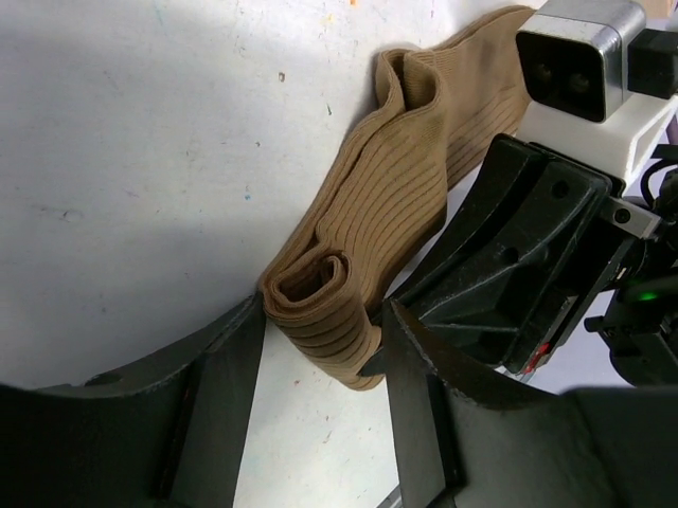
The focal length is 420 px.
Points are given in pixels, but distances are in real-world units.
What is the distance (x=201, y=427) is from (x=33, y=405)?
47 mm

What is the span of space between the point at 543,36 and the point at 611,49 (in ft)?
0.083

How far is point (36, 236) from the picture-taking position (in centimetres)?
9.3

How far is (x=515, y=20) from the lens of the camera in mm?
223

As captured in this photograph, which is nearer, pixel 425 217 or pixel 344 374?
pixel 344 374

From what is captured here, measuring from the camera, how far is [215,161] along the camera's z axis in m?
0.123

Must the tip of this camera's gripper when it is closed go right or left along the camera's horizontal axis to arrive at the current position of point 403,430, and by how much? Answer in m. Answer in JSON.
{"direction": "right", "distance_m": 0.022}

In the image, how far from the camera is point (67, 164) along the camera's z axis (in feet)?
0.307

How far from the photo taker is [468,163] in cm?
23.0

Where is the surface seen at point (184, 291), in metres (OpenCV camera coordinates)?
(-0.047, 0.011, 0.128)

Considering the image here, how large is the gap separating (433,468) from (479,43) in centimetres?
20.7

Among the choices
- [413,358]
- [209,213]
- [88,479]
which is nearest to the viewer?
[88,479]

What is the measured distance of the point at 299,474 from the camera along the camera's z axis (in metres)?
0.211

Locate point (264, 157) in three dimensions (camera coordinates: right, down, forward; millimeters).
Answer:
(-24, -33, 136)

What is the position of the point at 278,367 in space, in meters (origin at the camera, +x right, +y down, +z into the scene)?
(-0.025, 0.046, 0.173)

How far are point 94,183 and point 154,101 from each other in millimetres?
25

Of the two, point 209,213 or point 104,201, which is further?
point 209,213

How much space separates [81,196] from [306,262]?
0.079 m

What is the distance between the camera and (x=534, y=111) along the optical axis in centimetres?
19.1

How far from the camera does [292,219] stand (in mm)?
155

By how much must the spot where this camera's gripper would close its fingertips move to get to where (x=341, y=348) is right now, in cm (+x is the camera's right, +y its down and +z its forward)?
(0.8, 1.8, 1.0)

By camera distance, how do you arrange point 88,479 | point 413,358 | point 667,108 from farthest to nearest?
point 667,108, point 413,358, point 88,479

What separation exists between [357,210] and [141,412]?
12.6 cm

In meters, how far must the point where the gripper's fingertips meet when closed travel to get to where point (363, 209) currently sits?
0.049

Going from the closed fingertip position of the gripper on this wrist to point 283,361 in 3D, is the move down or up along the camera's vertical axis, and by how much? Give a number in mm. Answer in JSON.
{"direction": "down", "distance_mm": 27}

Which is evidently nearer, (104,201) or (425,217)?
(104,201)

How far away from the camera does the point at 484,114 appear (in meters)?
0.229
